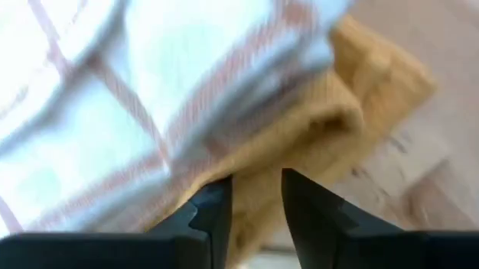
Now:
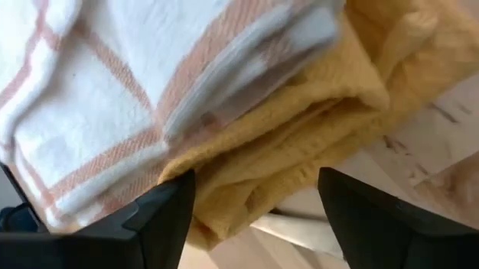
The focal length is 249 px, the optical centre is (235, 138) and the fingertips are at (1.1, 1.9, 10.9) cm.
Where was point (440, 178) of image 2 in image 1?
[400, 201]
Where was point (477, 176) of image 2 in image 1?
[427, 197]
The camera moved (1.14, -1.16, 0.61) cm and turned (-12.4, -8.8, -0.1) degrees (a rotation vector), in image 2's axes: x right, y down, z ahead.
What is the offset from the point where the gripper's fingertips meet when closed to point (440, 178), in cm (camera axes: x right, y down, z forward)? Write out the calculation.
In image 1: (400, 201)
Lens distortion: small
Without the rotation = (400, 201) rotated by (12.4, 8.8, 0.1) degrees = (455, 150)
Disparity in y = 150 - 178 = -28 px
Pixels from centre = 150 - 138 = 12 px
Depth = (focal length * move down - pixels from centre * move ahead) / disparity = (249 * (-1.16) - 12 * 0.61) / (-28) = (-288.84 - 7.32) / (-28) = -296.16 / (-28) = 10.6 cm
Right of the camera = (x - centre x) * depth / focal length = (440 - 235) * 10.6 / 249 = 8.7 cm
Down from the camera = (y - centre y) * depth / focal length = (178 - 138) * 10.6 / 249 = 1.7 cm
From the fingertips = (right, down, depth) - fingertips = (8.7, 1.7, 10.6) - (1.1, 1.9, 10.9) = (7.6, -0.2, -0.3) cm
Between the fingers? no
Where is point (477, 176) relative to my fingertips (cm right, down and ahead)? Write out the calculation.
In image 1: (427, 197)
Lens distortion: small
Without the rotation = (427, 197) rotated by (12.4, 8.8, 0.1) degrees = (489, 147)
Disparity in y = 147 - 176 = -29 px
Pixels from centre = 147 - 138 = 9 px
Depth = (focal length * move down - pixels from centre * move ahead) / disparity = (249 * (-1.16) - 9 * 0.61) / (-29) = (-288.84 - 5.49) / (-29) = -294.33 / (-29) = 10.1 cm
Right of the camera ~ 10.0 cm
Down from the camera ~ 1.6 cm
From the fingertips = (right, down, depth) - fingertips = (10.0, 1.6, 10.1) - (1.1, 1.9, 10.9) = (8.9, -0.3, -0.8) cm
Between the fingers? no
